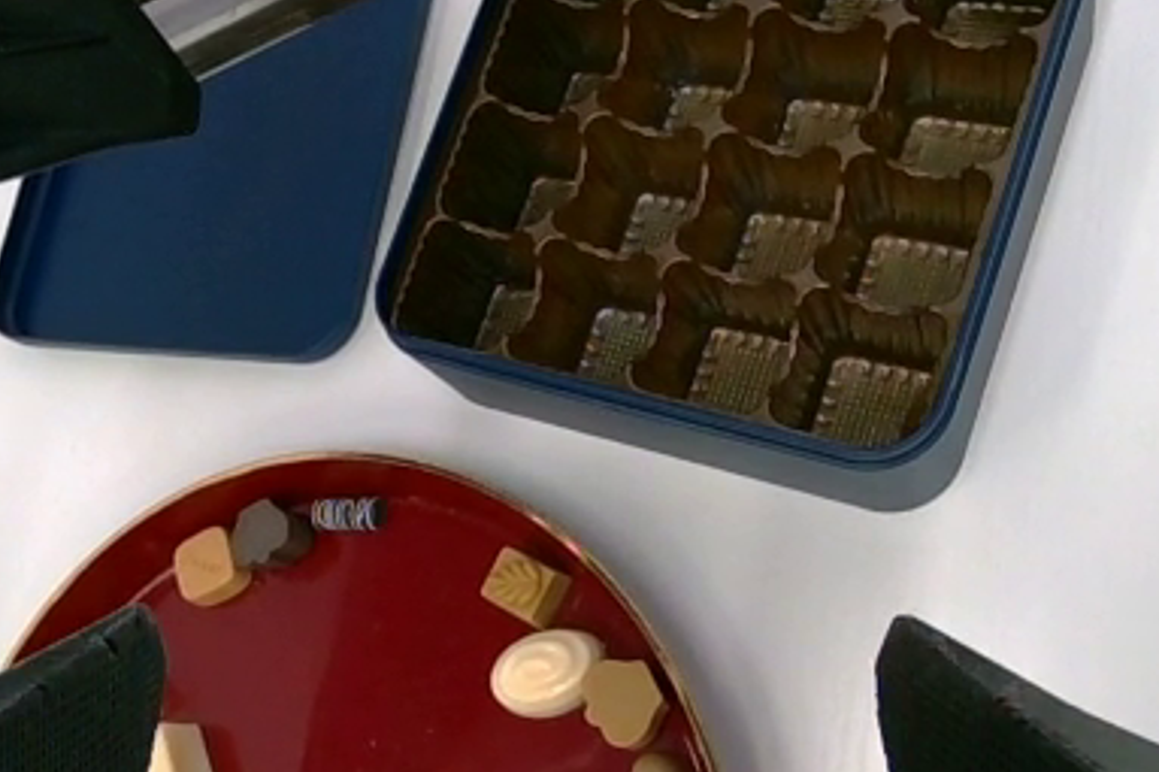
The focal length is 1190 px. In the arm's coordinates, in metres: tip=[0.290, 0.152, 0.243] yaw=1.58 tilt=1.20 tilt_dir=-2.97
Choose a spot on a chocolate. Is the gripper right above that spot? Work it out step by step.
Chocolate: pixel (549, 670)
Where the gripper would land: (825, 768)
Gap right in the picture: about -0.081 m
Gap up in the picture: about 0.031 m
Picture right, in the arm's axes = (cos(yaw), sin(yaw)) = (cos(1.58), sin(1.58)) = (-0.009, 1.000)
Picture up, in the arm's axes = (-sin(yaw), cos(yaw)) = (-1.000, -0.009)
Move = gap right * picture right + gap up * picture up = -0.081 * (-0.009, 1.000) + 0.031 * (-1.000, -0.009) = (-0.030, -0.081) m
Target = tip + move = (0.290, 0.152) + (-0.030, -0.081) = (0.260, 0.071) m
Length of the move = sqrt((-0.030)^2 + (-0.081)^2) = 0.086 m
Lined up (within 0.02 m)? 0.086 >= 0.02, so no
